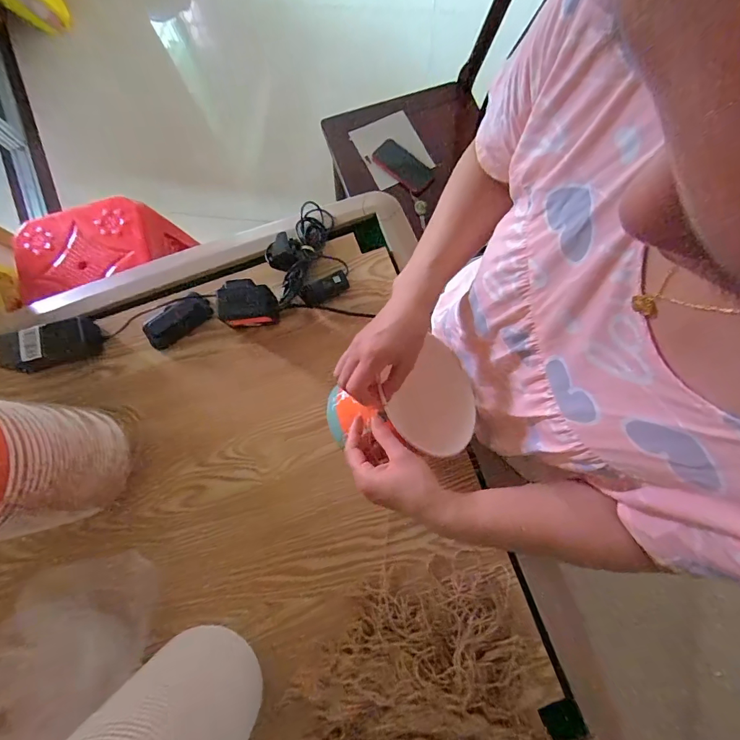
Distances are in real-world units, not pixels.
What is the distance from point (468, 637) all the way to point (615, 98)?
60.9cm

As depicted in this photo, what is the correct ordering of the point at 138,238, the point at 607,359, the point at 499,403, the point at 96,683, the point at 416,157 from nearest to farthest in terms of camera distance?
the point at 607,359, the point at 499,403, the point at 96,683, the point at 138,238, the point at 416,157

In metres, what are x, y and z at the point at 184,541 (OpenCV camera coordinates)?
(-0.274, 0.252, 0.598)

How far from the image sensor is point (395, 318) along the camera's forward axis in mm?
410

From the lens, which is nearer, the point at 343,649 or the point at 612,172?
the point at 612,172

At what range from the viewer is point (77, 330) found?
0.63 m

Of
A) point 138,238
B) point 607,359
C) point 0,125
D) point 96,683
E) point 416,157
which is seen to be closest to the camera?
point 607,359

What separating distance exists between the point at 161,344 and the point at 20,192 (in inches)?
71.18

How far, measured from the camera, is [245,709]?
1.697ft

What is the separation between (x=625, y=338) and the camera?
0.883ft

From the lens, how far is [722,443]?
23.4cm

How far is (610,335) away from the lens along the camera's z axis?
0.28 meters

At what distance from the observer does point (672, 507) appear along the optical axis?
11.32 inches

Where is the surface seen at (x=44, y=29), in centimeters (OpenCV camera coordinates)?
(-133.2, -139.6, 166.0)

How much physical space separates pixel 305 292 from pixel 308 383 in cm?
14.3

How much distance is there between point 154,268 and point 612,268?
2.196 ft

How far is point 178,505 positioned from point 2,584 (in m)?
0.26

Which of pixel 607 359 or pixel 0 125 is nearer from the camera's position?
pixel 607 359

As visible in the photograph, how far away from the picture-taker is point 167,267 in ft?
2.22

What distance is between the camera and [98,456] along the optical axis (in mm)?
534

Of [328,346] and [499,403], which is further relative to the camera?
[328,346]

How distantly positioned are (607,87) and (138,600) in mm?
763

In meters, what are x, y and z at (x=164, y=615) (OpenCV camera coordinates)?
(-0.294, 0.351, 0.579)
